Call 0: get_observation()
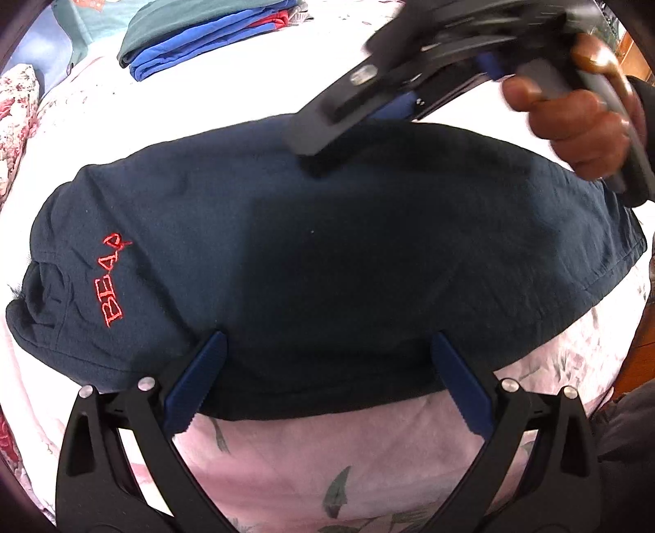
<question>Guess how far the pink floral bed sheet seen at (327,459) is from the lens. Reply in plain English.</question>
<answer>Relative to the camera, the pink floral bed sheet seen at (327,459) sits at a depth of 88 millimeters.</answer>
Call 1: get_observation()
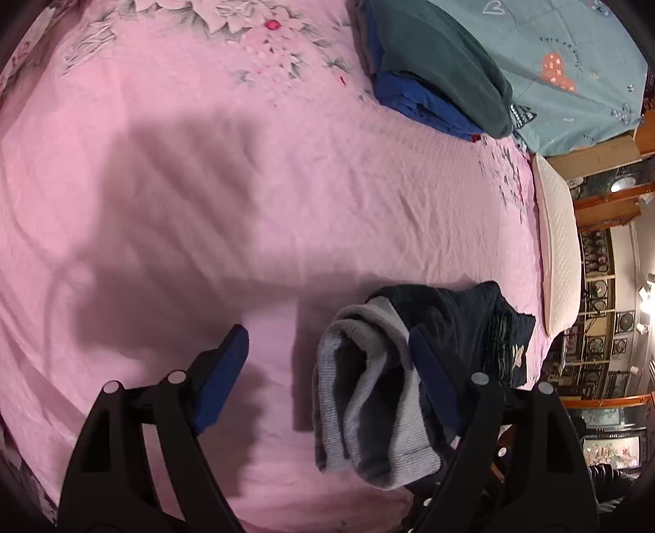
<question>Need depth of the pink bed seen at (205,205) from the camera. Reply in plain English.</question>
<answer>Looking through the camera, the pink bed seen at (205,205) is about 117 millimeters away.</answer>
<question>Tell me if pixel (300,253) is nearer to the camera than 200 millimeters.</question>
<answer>Yes</answer>
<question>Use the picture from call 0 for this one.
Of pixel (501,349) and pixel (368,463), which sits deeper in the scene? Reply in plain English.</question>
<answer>Of pixel (501,349) and pixel (368,463), the more distant from the viewpoint is pixel (501,349).</answer>
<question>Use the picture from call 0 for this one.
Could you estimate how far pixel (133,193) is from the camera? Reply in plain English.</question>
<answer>The photo places pixel (133,193) at a depth of 113 millimeters.</answer>
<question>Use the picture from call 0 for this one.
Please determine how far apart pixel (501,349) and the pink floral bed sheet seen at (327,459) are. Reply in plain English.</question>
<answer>A string stretched from pixel (501,349) to the pink floral bed sheet seen at (327,459) would measure 105 millimeters.</answer>
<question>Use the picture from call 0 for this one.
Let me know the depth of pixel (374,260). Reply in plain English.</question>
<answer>The photo places pixel (374,260) at a depth of 114 millimeters.</answer>
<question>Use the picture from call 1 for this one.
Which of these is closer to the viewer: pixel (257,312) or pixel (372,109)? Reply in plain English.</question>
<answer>Of pixel (257,312) and pixel (372,109), the one in front from the camera's view is pixel (257,312).</answer>
